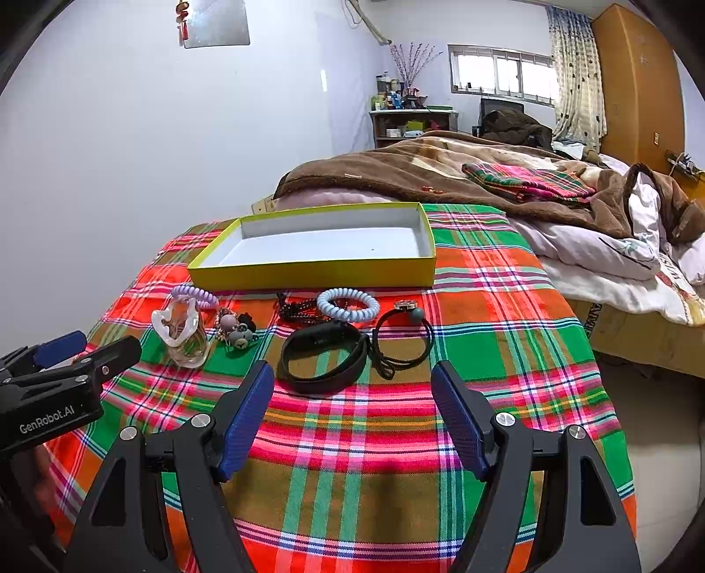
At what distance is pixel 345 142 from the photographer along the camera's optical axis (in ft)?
5.914

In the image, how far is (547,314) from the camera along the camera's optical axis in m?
0.202

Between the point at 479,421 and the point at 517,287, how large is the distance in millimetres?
213

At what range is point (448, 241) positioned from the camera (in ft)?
1.055

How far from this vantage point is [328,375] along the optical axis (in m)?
0.178

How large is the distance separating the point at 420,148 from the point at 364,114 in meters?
1.518

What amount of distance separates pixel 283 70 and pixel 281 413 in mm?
1673

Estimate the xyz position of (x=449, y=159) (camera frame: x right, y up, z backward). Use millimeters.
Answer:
(345, 476, -814)

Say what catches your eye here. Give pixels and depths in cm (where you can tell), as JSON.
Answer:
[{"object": "empty yellow box", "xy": [309, 273], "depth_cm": 26.1}, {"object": "black band", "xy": [324, 362]}, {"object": "bear hair tie", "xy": [238, 331]}, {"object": "dark bead bracelet", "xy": [298, 311]}, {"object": "purple coil tie", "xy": [194, 294]}, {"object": "charm", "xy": [403, 337], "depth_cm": 21.1}]

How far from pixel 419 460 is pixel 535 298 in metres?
0.188

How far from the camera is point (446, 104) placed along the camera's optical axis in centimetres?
198.2

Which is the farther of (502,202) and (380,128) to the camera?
(380,128)

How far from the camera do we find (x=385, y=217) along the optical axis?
36.5cm

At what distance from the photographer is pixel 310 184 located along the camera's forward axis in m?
0.596

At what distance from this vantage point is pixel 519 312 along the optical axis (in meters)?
0.210

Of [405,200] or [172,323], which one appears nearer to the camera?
[172,323]

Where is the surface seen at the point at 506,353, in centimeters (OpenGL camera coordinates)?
(12.0, -4.4, -18.1)

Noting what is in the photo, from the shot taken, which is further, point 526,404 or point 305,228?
point 305,228
